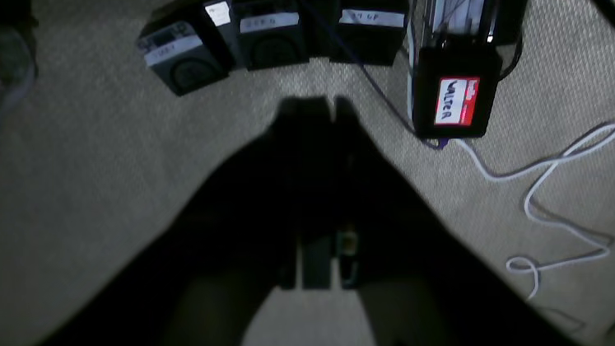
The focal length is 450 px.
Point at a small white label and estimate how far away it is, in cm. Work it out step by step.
Location: (274, 21)
Edge pixels: (239, 26), (299, 17)
Size in the image = √((299 − 239)² + (26 − 17)²) = 61 px
Actual size ≈ 8.4 cm
Distance from the camera = focal length × actual size / size in the image = 450 × 8.4 / 61 = 62.0 cm
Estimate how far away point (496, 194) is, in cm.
87.3
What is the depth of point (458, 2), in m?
0.56
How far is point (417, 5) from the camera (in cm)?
63.8
